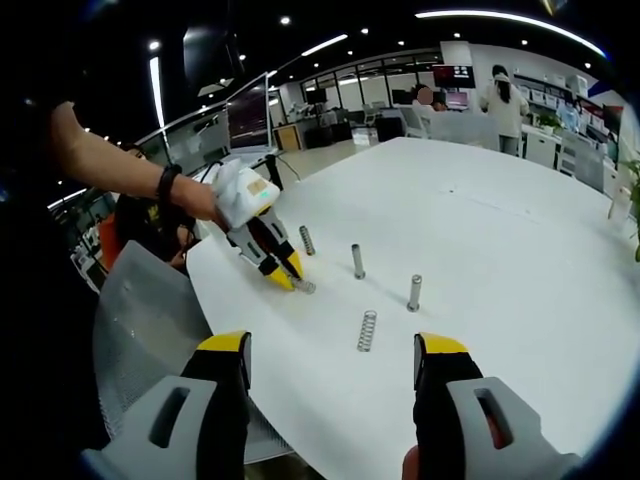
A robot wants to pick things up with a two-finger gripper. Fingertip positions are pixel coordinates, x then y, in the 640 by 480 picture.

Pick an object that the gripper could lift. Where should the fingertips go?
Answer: [[398, 291], [432, 297]]

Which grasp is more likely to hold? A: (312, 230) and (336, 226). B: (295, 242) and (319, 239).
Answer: B

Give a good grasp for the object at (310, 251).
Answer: [[293, 249], [320, 233]]

